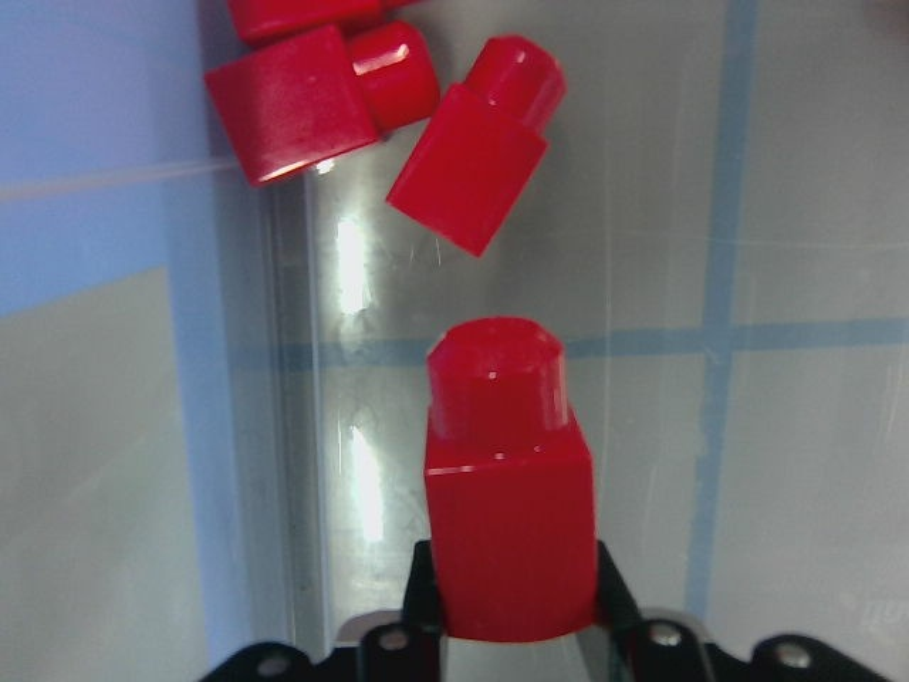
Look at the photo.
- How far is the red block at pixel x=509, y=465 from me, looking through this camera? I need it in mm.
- roughly 117mm
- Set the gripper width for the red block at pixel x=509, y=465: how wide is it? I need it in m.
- roughly 0.030m
